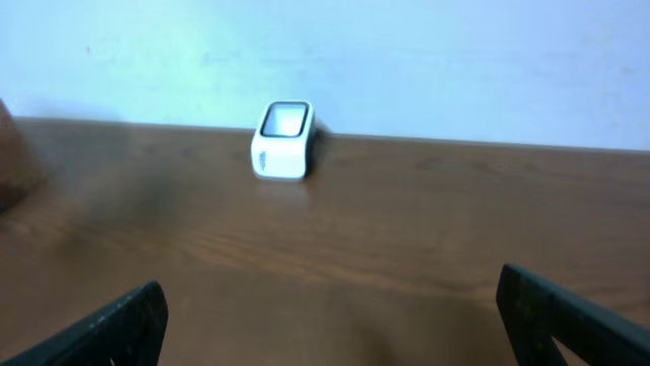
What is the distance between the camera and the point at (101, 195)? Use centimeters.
Around 53.5cm.
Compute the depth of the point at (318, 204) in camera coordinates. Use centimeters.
Around 48.2cm.
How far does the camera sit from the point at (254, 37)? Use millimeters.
Around 591mm.
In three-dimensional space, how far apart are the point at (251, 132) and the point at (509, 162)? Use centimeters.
Around 48.5cm.
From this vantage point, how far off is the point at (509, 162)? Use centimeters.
Around 53.8cm.
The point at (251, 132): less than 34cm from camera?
No.
